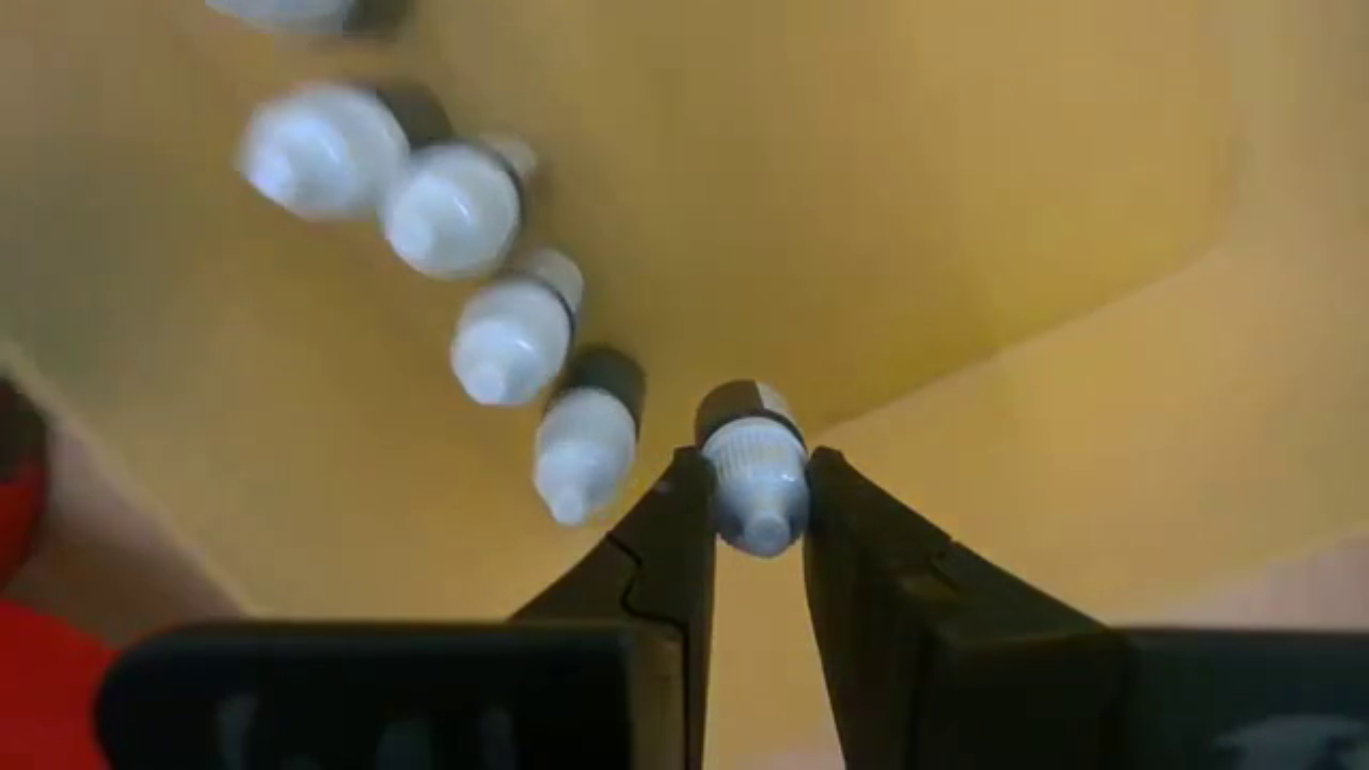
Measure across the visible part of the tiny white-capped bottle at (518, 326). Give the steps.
Physical size: about 1.7 cm
Endpoints: (465, 312), (570, 341)
Size in the image = sqrt((570 - 465)^2 + (341 - 312)^2) = 109 px
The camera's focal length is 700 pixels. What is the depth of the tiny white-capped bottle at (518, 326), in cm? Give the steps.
Depth = focal length * physical size / size in the image = 700 * 1.7 / 109 = 10.9 cm
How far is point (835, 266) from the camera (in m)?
0.145
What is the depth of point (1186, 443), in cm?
16.4
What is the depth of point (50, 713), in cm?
13.3
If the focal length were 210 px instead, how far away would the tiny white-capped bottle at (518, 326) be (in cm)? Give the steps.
Depth = focal length * physical size / size in the image = 210 * 1.7 / 109 = 3.3 cm
